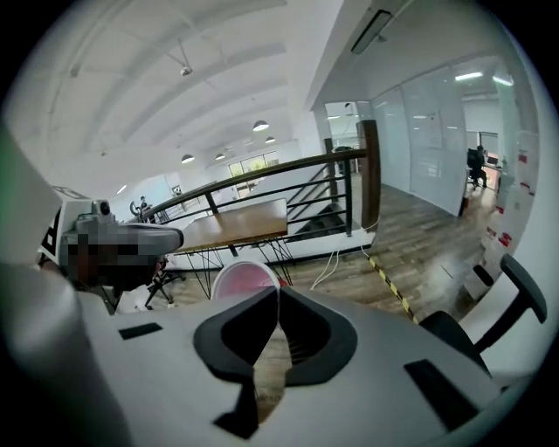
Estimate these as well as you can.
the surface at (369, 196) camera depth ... 117 cm
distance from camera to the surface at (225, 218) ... 108 cm
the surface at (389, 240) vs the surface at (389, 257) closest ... the surface at (389, 257)
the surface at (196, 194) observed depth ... 127 cm
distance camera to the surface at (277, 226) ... 71 cm
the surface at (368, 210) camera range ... 125 cm
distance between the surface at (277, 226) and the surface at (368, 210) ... 111 cm
